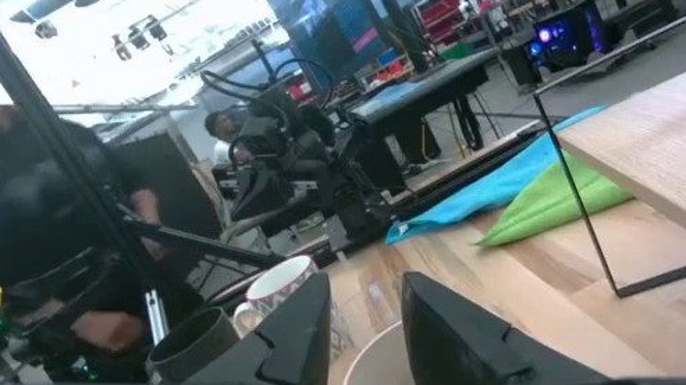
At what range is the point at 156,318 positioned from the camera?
73.6 centimetres

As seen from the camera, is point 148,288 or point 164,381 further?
point 148,288

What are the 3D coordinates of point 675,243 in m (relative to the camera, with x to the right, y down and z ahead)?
(0.282, 0.044, 0.393)

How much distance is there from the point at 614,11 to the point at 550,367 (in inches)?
219.83

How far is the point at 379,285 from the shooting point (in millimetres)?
605

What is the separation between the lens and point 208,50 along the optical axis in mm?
4591

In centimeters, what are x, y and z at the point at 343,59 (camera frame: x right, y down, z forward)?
(-0.2, -35.7, 122.8)

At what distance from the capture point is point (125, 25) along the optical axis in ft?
14.09

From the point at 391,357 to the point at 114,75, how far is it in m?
4.84

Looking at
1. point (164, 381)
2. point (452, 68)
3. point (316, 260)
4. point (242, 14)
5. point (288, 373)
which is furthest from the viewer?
point (242, 14)

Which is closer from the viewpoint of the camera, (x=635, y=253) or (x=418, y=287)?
(x=418, y=287)

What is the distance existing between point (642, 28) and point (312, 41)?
4.46 m

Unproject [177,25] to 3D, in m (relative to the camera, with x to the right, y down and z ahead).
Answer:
(-1.643, -1.650, 4.455)

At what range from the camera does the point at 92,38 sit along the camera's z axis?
4206 millimetres

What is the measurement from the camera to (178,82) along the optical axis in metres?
4.57

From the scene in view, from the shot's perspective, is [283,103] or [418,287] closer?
[418,287]

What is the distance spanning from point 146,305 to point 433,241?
1.634ft

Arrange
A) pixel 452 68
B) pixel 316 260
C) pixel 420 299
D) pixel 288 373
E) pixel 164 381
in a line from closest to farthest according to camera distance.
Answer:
pixel 288 373, pixel 420 299, pixel 164 381, pixel 316 260, pixel 452 68

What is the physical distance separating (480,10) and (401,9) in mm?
4245

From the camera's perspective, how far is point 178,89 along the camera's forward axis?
4.58 m

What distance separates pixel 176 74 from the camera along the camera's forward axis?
454.1 centimetres

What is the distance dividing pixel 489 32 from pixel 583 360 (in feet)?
18.73

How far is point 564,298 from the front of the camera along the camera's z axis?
40.2 centimetres
